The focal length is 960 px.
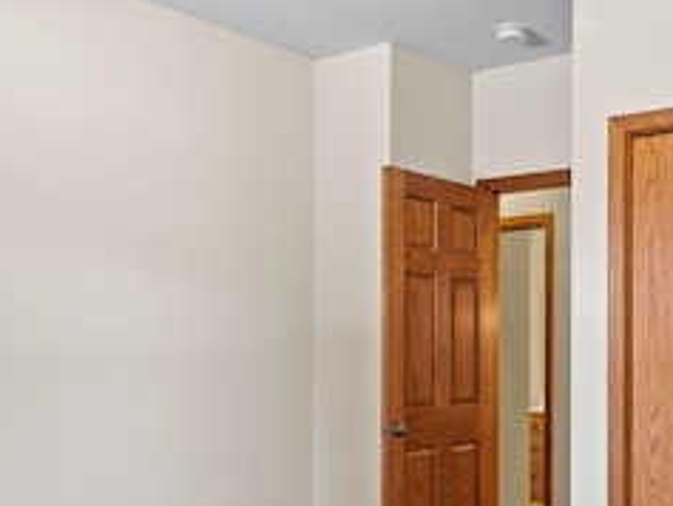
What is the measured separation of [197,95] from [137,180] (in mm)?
481

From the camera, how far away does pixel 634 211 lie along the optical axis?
3211 mm

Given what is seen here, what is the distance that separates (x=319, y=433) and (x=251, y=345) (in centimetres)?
55

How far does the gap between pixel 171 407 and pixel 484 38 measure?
2.02 meters

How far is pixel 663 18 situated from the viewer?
3.20m

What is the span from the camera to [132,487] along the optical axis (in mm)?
3731

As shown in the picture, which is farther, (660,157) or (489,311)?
(489,311)

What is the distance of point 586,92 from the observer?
11.0 ft

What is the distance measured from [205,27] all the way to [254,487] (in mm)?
1926

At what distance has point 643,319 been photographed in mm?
3142

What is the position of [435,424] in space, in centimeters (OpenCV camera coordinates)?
(45, 77, 423)

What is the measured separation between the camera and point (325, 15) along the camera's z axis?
402cm

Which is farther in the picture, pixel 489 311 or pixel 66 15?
pixel 489 311

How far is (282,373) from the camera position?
14.2 ft

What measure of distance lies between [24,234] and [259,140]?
1.19 metres

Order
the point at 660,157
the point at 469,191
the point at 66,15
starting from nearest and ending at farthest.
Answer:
the point at 660,157
the point at 66,15
the point at 469,191

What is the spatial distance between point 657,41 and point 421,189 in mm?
1353

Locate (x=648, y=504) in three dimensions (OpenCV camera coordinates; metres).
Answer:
(1.05, 0.84, 3.04)

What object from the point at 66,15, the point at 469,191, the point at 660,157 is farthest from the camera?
the point at 469,191

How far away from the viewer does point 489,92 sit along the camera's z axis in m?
4.65

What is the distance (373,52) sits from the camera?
439cm

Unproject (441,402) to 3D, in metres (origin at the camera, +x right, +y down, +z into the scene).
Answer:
(0.48, 0.68, 4.29)

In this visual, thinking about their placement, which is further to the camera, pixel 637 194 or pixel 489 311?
pixel 489 311
